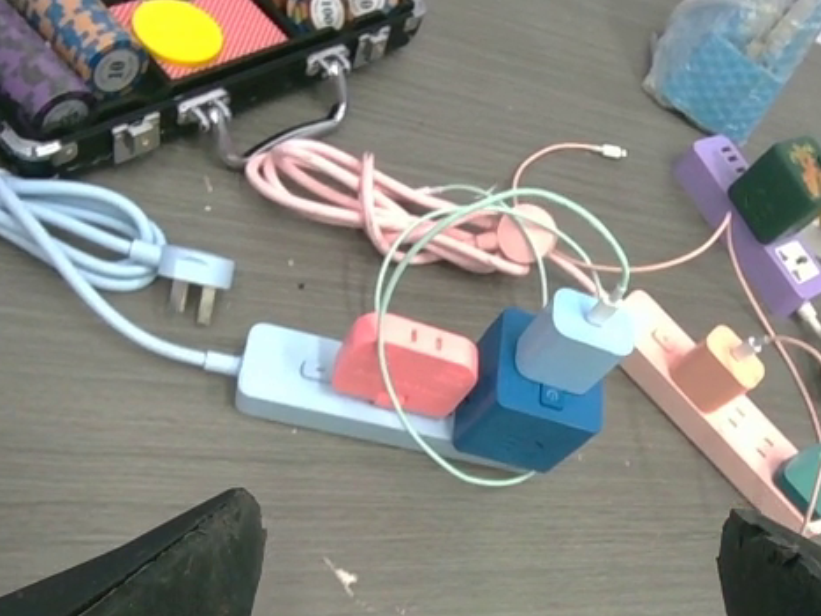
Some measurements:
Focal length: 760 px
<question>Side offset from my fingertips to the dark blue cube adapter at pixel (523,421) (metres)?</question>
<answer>About 0.011 m to the right, I think.</answer>
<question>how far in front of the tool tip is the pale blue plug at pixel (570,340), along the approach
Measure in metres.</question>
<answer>Roughly 0.168 m ahead of the tips.</answer>
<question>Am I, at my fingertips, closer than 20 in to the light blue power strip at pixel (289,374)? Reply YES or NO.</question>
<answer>YES.</answer>
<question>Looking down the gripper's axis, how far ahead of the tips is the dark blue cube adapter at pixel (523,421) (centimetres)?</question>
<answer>16.0 cm along the approach axis.</answer>
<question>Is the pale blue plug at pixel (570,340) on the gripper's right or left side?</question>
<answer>Right!</answer>
